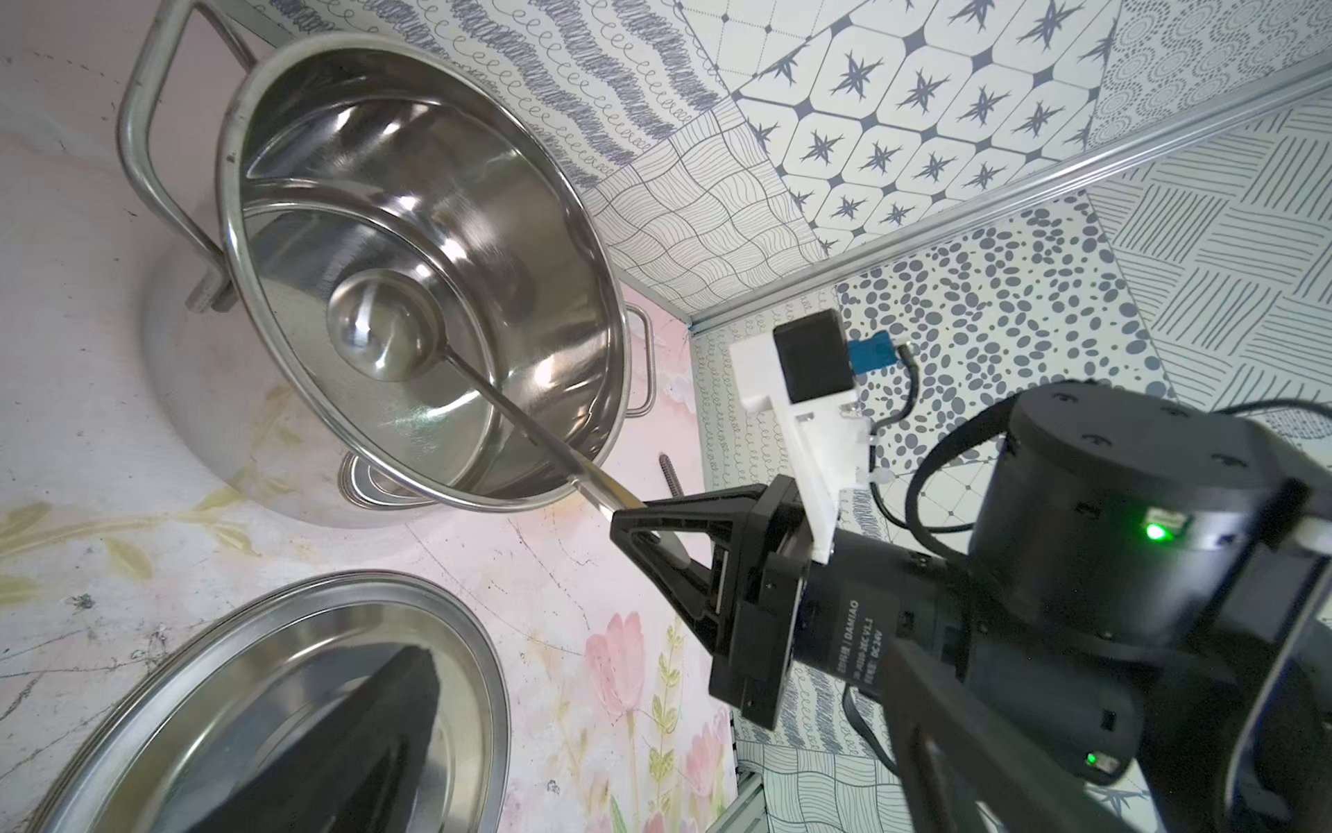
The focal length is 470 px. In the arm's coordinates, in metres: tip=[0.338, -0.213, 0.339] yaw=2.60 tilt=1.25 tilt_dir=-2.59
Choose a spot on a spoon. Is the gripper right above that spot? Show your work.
Spoon: at (386, 322)
Spot straight below the gripper: (193, 689)
Gap right in the picture ≈ 0.001 m
Gap up in the picture ≈ 0.197 m
Picture right, in the arm's axes = (cos(yaw), sin(yaw)) = (cos(2.60), sin(2.60)) = (-0.857, 0.516)
Picture up, in the arm's axes = (-sin(yaw), cos(yaw)) = (-0.516, -0.857)
Move = gap right * picture right + gap up * picture up = 0.001 * (-0.857, 0.516) + 0.197 * (-0.516, -0.857) = (-0.103, -0.168) m
Goal = tip + move = (0.338, -0.213) + (-0.103, -0.168) = (0.235, -0.381) m
Length of the move = sqrt((-0.103)^2 + (-0.168)^2) = 0.197 m
Lined up (within 0.02 m)? 0.197 >= 0.02, so no
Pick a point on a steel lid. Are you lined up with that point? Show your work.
Steel lid: at (261, 675)
Spot straight below the gripper: (193, 689)
Gap right in the picture ≈ 0.028 m
Gap up in the picture ≈ 0.008 m
Picture right, in the arm's axes = (cos(yaw), sin(yaw)) = (cos(2.60), sin(2.60)) = (-0.857, 0.516)
Picture up, in the arm's axes = (-sin(yaw), cos(yaw)) = (-0.516, -0.857)
Move = gap right * picture right + gap up * picture up = 0.028 * (-0.857, 0.516) + 0.008 * (-0.516, -0.857) = (-0.028, 0.008) m
Goal = tip + move = (0.338, -0.213) + (-0.028, 0.008) = (0.310, -0.205) m
Length of the move = sqrt((-0.028)^2 + 0.008^2) = 0.029 m
Lined up (within 0.02 m)? 0.029 >= 0.02, so no
